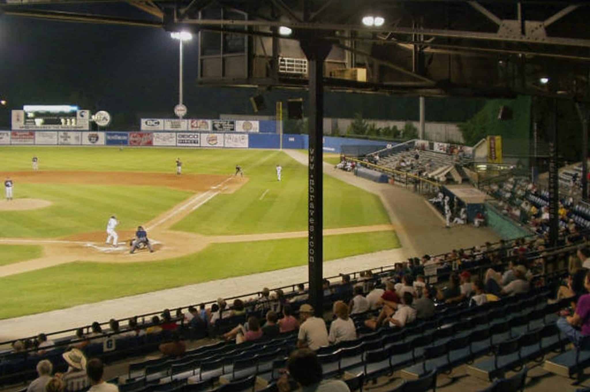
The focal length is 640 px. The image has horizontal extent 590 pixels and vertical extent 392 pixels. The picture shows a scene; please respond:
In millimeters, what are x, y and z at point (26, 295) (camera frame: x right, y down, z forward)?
(-8208, 3050, 19547)

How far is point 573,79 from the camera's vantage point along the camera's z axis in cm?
1870

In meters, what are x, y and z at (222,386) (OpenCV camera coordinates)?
(-0.84, 2.20, 7.37)

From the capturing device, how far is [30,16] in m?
11.1

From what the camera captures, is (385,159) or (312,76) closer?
(312,76)

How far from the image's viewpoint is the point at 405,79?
16.0 meters

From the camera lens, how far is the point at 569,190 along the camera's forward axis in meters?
33.9

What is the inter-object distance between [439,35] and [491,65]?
326 inches

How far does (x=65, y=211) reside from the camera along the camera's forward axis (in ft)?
112

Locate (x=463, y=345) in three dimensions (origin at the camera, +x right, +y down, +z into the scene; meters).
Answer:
(2.39, 2.13, 9.07)

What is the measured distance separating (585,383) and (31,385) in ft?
22.8

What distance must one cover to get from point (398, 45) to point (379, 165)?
132ft

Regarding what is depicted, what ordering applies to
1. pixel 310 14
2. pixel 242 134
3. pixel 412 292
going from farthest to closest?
pixel 242 134
pixel 412 292
pixel 310 14

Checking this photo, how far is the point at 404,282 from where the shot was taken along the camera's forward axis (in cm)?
1350

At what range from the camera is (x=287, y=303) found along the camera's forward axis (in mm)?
14391

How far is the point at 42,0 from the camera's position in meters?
10.1

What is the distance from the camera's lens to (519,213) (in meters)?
29.3

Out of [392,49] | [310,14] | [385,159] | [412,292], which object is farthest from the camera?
[385,159]

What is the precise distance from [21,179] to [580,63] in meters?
40.9

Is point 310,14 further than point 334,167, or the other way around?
point 334,167

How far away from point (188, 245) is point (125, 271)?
4.52 metres

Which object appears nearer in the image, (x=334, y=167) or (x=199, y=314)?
(x=199, y=314)

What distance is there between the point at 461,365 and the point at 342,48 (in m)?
7.24
